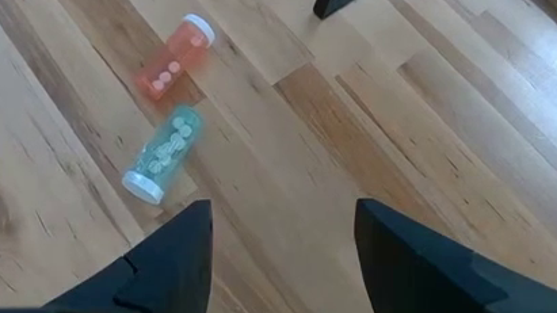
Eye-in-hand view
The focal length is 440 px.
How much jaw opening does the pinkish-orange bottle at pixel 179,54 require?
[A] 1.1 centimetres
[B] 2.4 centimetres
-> B
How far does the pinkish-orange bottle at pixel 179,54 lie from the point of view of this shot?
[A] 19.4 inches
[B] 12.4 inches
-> B
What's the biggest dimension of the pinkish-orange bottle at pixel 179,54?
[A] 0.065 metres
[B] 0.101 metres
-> A
